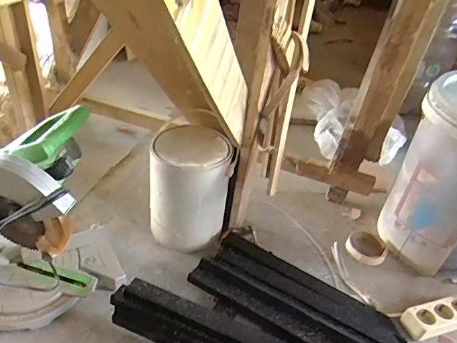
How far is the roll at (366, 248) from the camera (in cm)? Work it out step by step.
Edges: (347, 237), (385, 259)
Real span: about 10.5 cm
Span in pixels = sqrt((385 - 347)^2 + (259 - 237)^2) = 44 px
Focal length: about 420 px
Depth = focal length * real span / span in pixels = 420 * 10.5 / 44 = 100.2 cm
